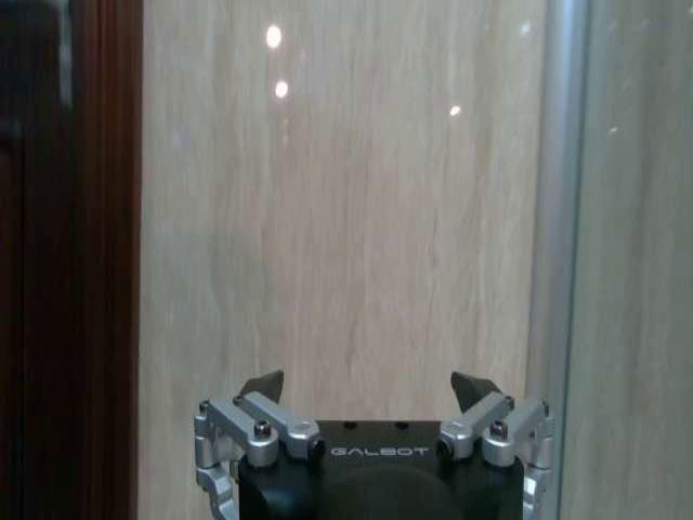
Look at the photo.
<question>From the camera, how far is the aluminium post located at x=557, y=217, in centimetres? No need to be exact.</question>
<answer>34 cm</answer>
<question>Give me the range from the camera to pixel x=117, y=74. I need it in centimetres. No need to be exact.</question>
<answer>31 cm</answer>
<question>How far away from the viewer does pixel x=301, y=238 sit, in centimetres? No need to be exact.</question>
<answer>34 cm</answer>
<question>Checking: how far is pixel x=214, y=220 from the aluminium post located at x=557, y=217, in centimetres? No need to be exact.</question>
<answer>33 cm</answer>
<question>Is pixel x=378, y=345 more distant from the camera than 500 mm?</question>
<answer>No</answer>
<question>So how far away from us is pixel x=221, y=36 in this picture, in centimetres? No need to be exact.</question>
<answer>33 cm</answer>
